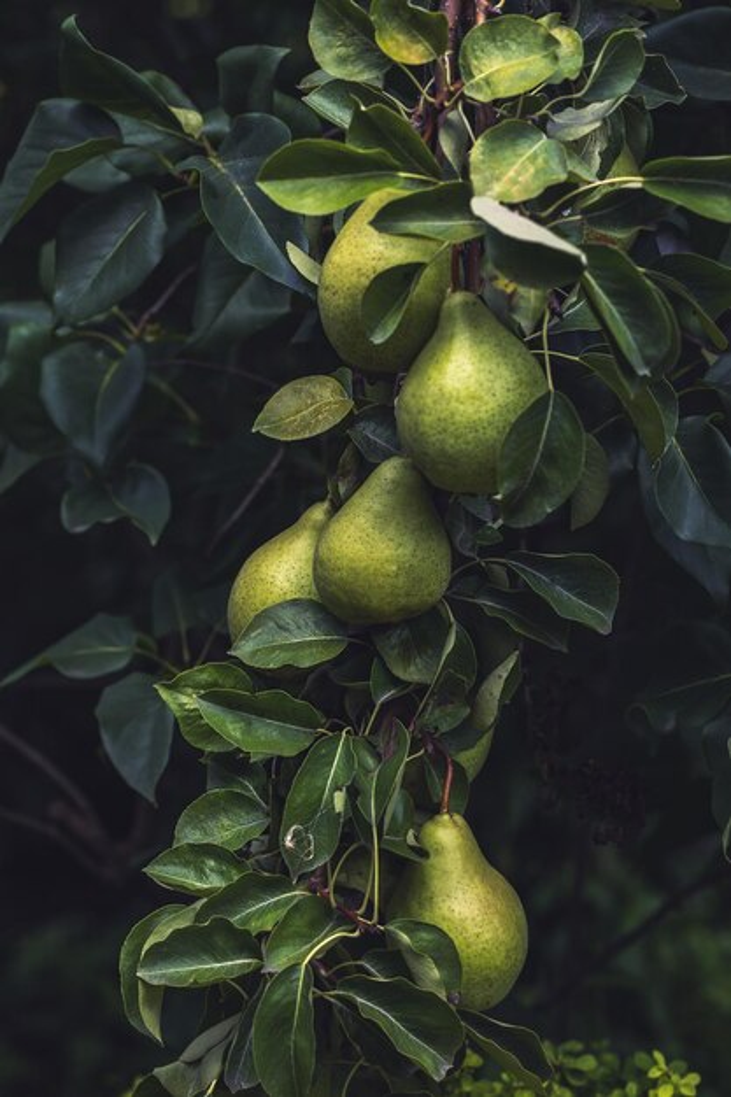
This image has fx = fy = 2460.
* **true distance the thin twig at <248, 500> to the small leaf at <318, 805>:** 40.6 centimetres.
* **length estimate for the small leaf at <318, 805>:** 6.8 centimetres.
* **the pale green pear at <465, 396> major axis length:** 8.0 centimetres.
